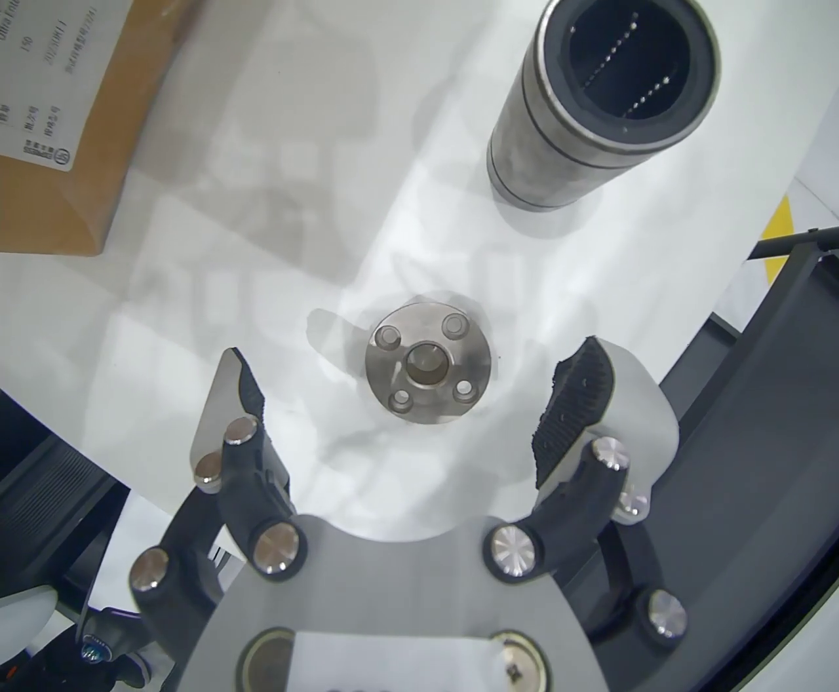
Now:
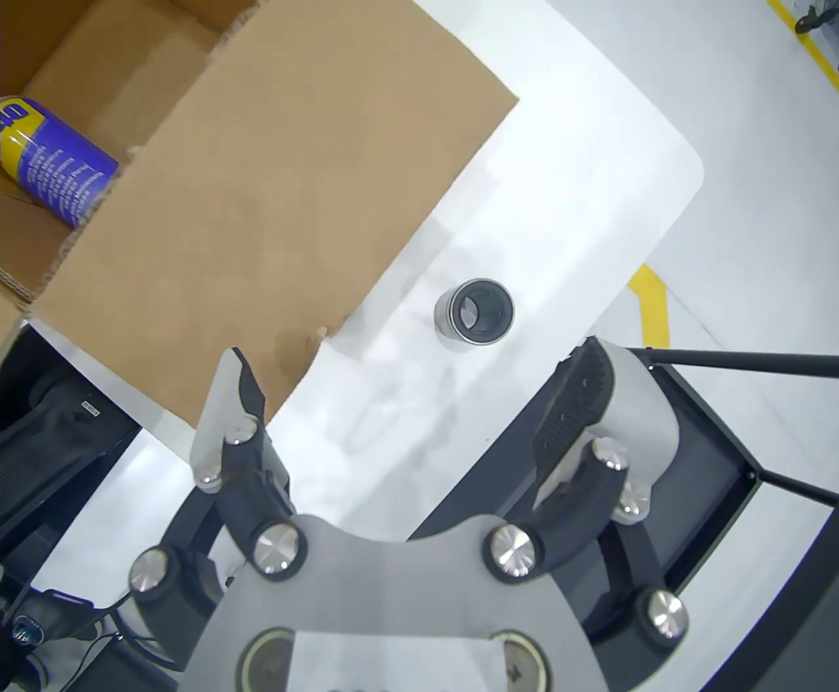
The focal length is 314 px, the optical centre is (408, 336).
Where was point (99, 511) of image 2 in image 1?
[136, 524]
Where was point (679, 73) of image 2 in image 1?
out of view
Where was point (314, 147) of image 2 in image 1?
out of view
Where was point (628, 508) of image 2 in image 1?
on the gripper
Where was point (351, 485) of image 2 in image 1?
[381, 510]
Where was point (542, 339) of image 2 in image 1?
[720, 186]
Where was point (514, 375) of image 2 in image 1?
[671, 270]
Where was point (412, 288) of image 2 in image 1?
[432, 121]
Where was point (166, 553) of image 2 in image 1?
on the gripper
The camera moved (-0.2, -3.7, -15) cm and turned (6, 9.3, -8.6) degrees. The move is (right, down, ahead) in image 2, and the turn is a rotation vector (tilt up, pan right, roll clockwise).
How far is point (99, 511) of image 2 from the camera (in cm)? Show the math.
Match in image 1: (136, 524)
Lens distortion: too large to triangulate
Estimated depth ~ 51.3 cm
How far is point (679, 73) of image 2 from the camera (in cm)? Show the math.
Match in image 1: out of view, so can't triangulate
Estimated depth ~ 101.2 cm
